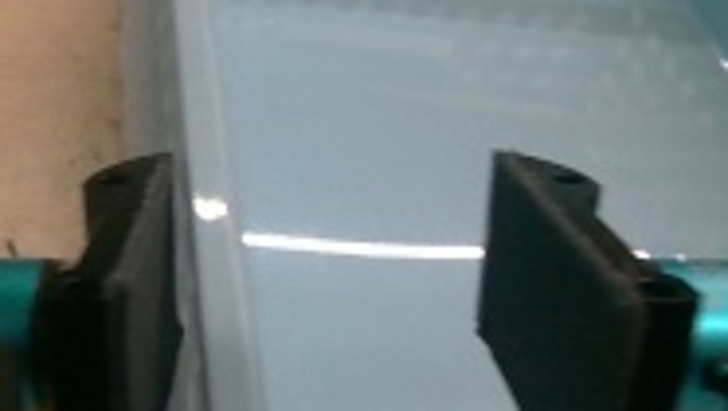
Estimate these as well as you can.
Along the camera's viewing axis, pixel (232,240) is 9.0 cm out.
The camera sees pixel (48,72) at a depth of 24.9 cm.
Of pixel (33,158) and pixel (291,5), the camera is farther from pixel (291,5).
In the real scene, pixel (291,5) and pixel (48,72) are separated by 8.0 cm, point to point.
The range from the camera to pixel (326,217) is 22.3 cm.
